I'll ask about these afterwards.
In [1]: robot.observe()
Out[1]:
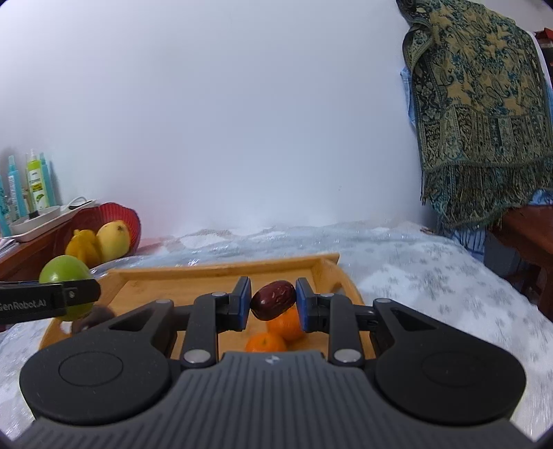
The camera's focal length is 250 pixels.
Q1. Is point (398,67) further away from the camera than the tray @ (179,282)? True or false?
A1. True

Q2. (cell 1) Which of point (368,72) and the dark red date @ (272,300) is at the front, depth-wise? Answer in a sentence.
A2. Of point (368,72) and the dark red date @ (272,300), nearest the camera position is the dark red date @ (272,300).

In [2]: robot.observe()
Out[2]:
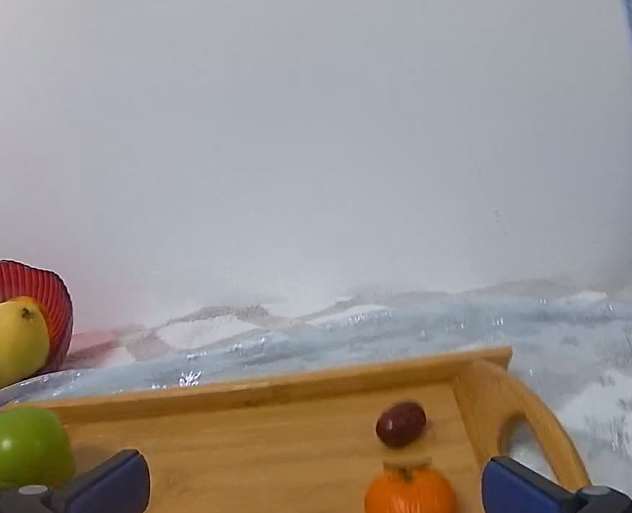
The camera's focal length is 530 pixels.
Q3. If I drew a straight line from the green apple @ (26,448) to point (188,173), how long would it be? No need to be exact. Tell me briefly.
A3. Straight-line distance, the green apple @ (26,448) to point (188,173): 43 cm.

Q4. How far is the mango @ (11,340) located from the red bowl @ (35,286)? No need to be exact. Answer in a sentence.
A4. The estimated distance from the red bowl @ (35,286) to the mango @ (11,340) is 13 cm.

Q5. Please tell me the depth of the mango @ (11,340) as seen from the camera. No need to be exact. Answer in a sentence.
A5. The range from the camera to the mango @ (11,340) is 41 cm.

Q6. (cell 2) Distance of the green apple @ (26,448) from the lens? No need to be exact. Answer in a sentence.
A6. The green apple @ (26,448) has a depth from the camera of 26 cm.

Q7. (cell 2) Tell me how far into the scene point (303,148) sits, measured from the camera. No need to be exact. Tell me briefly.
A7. The depth of point (303,148) is 61 cm.

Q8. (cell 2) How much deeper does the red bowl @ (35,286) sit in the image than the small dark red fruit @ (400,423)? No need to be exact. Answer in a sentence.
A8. The depth offset of the red bowl @ (35,286) relative to the small dark red fruit @ (400,423) is 25 cm.

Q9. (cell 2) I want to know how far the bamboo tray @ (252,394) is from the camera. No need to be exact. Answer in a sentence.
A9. Relative to the camera, the bamboo tray @ (252,394) sits at a depth of 35 cm.

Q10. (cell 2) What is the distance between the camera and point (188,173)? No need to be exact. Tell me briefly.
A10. The image puts point (188,173) at a depth of 63 cm.

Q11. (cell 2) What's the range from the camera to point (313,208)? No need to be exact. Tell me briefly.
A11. The z-distance from the camera to point (313,208) is 63 cm.

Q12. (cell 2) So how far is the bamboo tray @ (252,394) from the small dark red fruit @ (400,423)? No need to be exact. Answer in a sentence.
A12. The segment joining the bamboo tray @ (252,394) and the small dark red fruit @ (400,423) has a length of 11 cm.

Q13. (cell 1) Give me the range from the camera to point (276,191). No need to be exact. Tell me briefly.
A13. The z-distance from the camera to point (276,191) is 65 cm.

